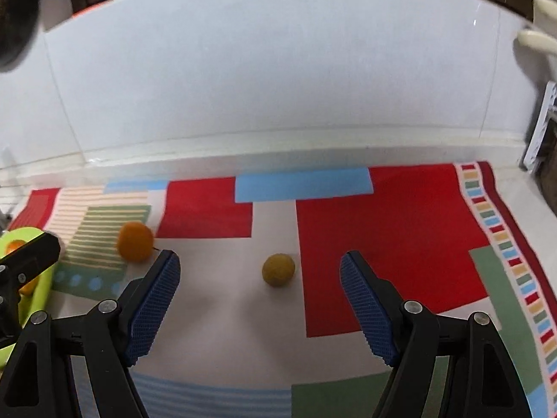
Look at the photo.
Give me the depth of the small yellow-green fruit. Use a full sentence.
Along the camera's viewing axis, the small yellow-green fruit is 20.1 cm out.
Confirm or deny: the small yellow-green fruit is wider than 1 cm. (yes/no)
yes
Work out how far the patterned cloth is from the camera's viewpoint. Use a full sentence.
By my estimate, the patterned cloth is 23.8 cm from the camera.
